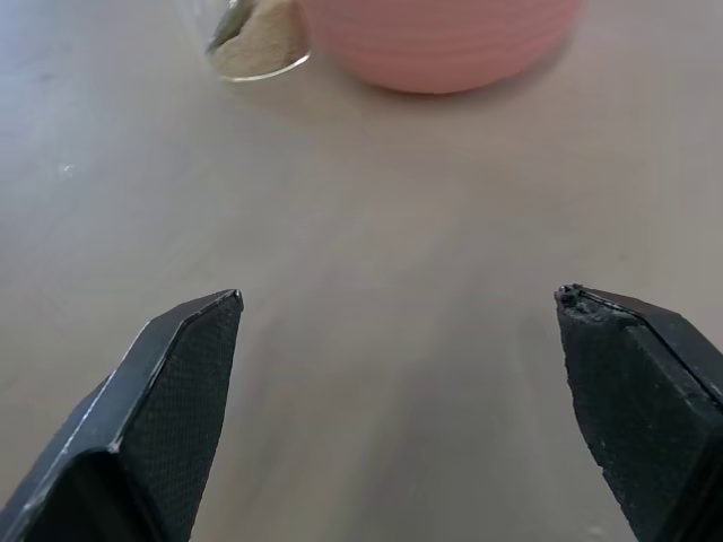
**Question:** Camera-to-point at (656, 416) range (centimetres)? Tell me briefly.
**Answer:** 6.5 cm, roughly.

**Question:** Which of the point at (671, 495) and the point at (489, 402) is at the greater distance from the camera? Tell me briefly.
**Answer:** That would be the point at (489, 402).

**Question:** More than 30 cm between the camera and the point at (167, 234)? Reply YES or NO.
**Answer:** NO

